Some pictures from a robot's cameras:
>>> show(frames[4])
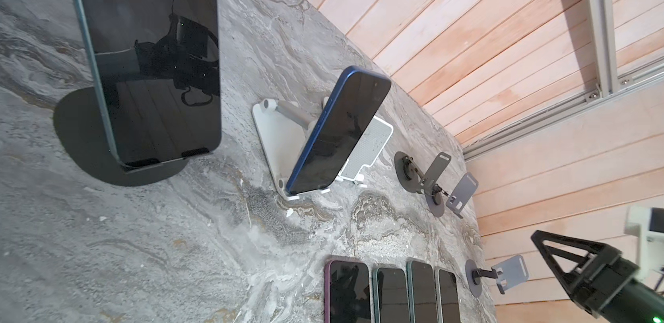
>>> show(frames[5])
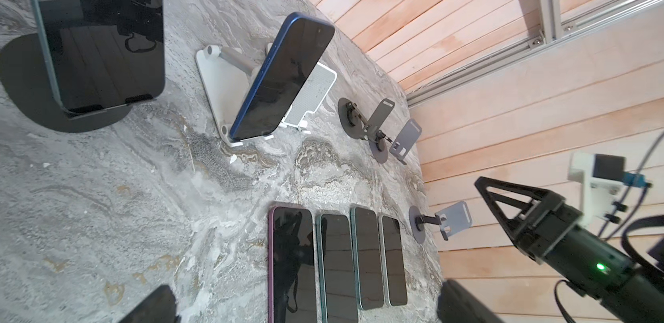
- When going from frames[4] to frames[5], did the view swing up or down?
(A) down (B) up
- A
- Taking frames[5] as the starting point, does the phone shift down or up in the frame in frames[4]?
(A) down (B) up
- A
